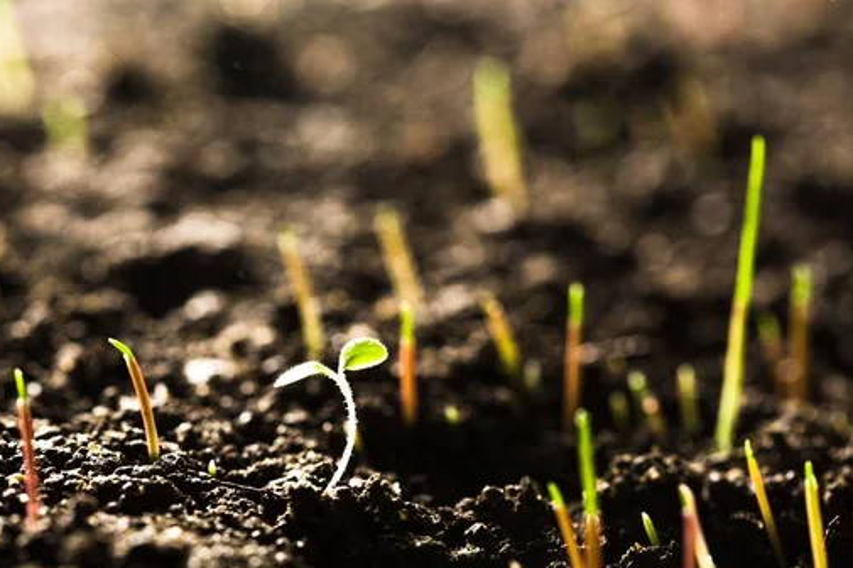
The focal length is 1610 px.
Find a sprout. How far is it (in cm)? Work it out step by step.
Pixel: (742, 300)
Opposite edges: (722, 448), (762, 137)
Size in the image = sqrt((762 - 722)^2 + (448 - 137)^2) = 314 px
True size ≈ 5.5 cm
Distance = focal length * true size / size in the image = 1610 * 5.5 / 314 = 28.2 cm
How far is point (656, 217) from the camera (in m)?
0.372
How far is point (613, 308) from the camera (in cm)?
33.6
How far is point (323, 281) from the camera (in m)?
0.330
